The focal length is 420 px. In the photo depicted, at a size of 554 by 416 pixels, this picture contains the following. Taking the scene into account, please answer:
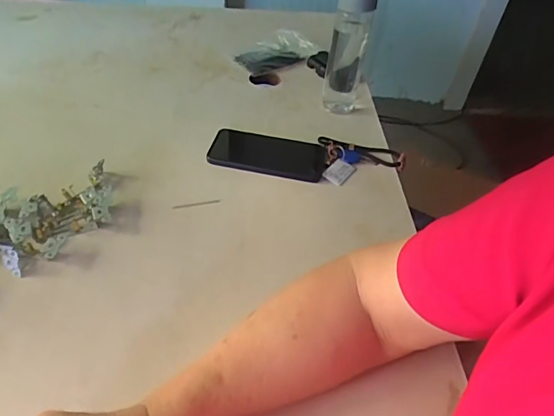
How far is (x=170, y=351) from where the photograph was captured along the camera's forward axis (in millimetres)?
392

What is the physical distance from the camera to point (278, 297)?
38.7cm

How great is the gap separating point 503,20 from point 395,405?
2.02 m

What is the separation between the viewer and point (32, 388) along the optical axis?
0.37 meters

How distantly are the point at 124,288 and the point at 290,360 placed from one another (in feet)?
0.68

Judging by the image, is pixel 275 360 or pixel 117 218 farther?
pixel 117 218

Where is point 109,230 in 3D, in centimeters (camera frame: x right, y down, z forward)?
(-20.5, 2.8, 50.8)

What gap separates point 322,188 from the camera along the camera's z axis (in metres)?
0.59

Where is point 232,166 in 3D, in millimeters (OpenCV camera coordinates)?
(-64, -59, 610)

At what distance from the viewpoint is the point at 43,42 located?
0.80m

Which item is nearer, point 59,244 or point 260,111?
point 59,244

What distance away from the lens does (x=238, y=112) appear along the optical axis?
77.0cm

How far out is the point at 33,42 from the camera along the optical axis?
0.80 metres

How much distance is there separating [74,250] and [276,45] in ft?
1.94

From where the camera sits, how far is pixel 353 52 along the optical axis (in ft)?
2.37

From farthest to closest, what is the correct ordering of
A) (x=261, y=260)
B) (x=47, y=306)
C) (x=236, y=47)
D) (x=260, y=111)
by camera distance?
(x=236, y=47)
(x=260, y=111)
(x=261, y=260)
(x=47, y=306)

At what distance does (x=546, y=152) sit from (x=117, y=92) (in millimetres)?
2257

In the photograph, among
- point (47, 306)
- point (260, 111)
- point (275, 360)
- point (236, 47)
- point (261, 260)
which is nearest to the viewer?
point (275, 360)

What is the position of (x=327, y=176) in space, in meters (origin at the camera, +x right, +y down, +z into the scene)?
(0.072, -0.045, 0.608)

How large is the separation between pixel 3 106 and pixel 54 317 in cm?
47.6

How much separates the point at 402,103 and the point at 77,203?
2.13 metres

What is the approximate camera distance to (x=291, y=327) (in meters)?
0.36

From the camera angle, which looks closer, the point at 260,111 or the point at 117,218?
the point at 117,218
